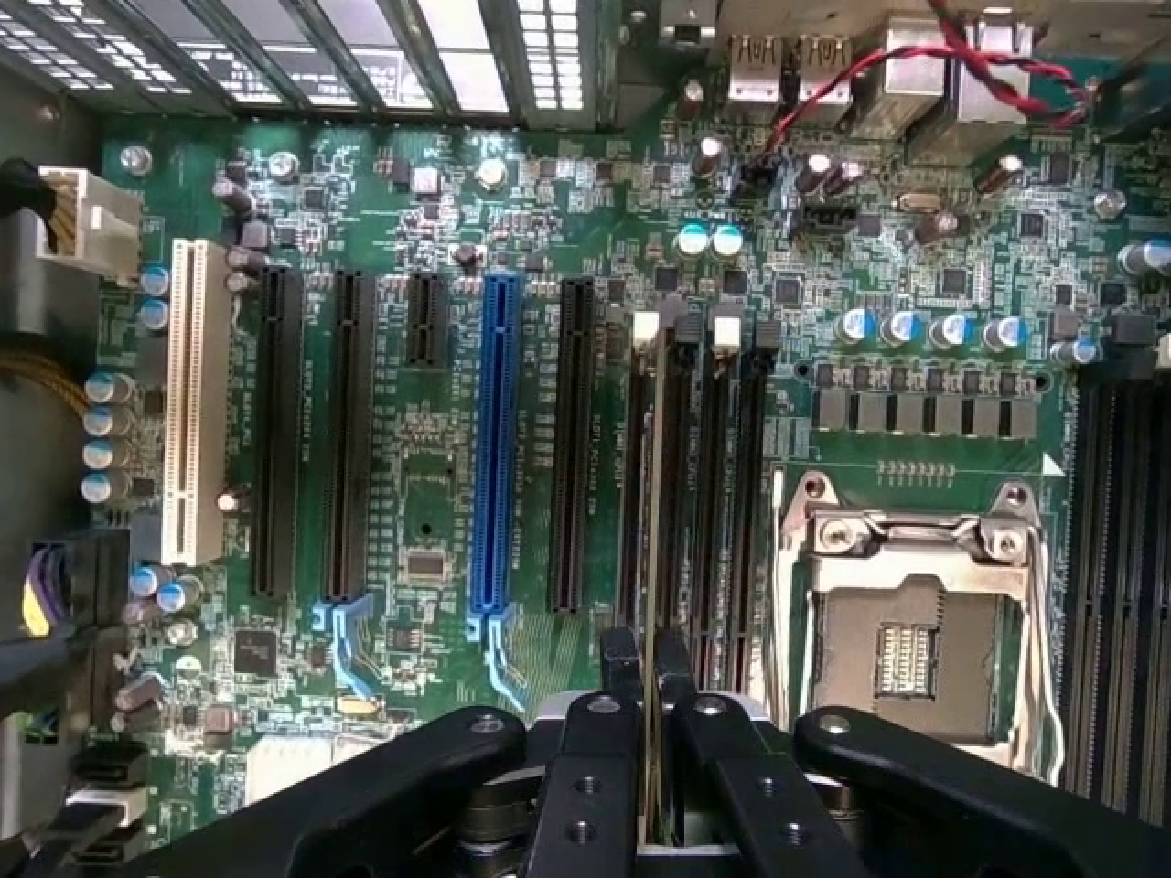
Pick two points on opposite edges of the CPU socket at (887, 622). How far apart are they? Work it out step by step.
Actual span ≈ 7.5 cm
Edge pixels: (773, 617), (1047, 630)
Apparent span = √((1047 - 773)² + (630 - 617)²) = 274 px
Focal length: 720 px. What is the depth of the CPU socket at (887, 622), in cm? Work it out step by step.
Distance from the camera = focal length · actual span / apparent span = 720 · 7.5 / 274 = 19.7 cm
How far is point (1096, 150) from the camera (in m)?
0.20
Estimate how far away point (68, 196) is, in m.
0.17
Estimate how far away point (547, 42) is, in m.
0.15
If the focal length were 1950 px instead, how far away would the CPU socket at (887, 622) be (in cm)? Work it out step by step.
Distance from the camera = focal length · actual span / apparent span = 1950 · 7.5 / 274 = 53.4 cm
